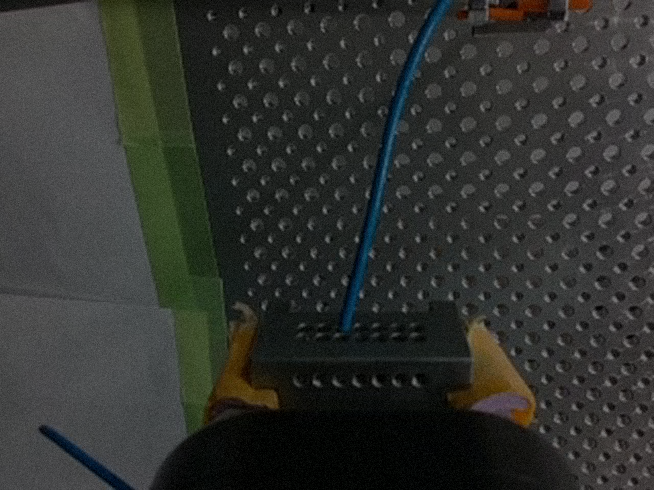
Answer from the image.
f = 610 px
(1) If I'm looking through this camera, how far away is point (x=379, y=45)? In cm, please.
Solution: 35.9
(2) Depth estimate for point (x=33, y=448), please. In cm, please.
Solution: 55.5
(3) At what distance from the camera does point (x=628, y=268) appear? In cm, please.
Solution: 37.0
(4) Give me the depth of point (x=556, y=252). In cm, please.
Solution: 37.5
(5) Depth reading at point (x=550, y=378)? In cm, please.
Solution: 40.8
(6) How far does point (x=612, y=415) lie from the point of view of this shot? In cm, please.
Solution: 40.4
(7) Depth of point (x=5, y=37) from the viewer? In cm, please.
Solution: 41.1
